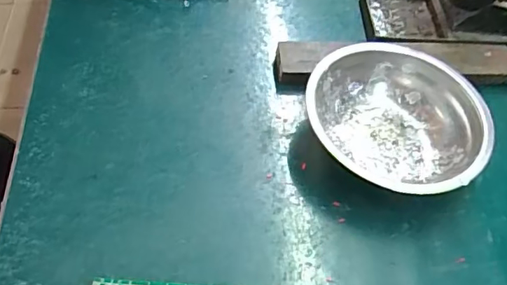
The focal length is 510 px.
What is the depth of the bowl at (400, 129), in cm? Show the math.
Edge pixels: (308, 118), (493, 119)
Actual size ≈ 13.9 cm
Size in pixels = √((493 − 308)² + (119 − 118)²) = 185 px
Depth = focal length × actual size ÷ size in pixels = 510 × 13.9 ÷ 185 = 38.3 cm
